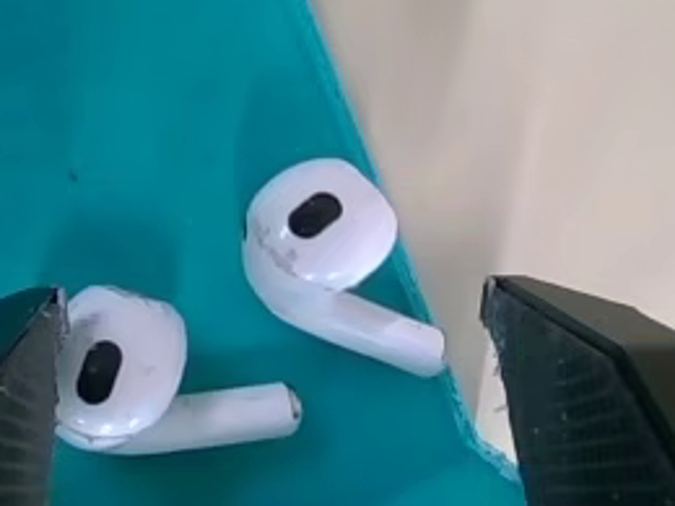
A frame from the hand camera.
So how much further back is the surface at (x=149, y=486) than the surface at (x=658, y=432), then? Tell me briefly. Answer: Around 5.6 centimetres deeper.
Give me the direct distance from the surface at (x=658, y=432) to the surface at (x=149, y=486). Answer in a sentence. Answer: They're about 7.4 centimetres apart.
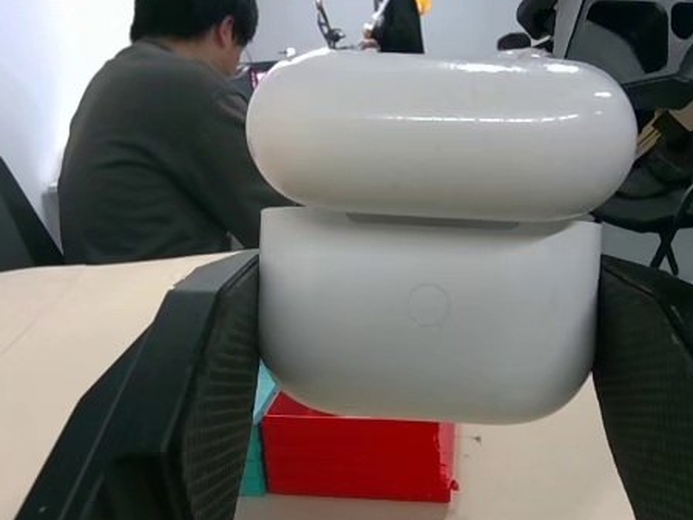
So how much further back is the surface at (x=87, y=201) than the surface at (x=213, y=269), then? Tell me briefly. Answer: Around 81.9 centimetres deeper.
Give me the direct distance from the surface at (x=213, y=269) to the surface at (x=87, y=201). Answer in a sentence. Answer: They're about 90.0 centimetres apart.
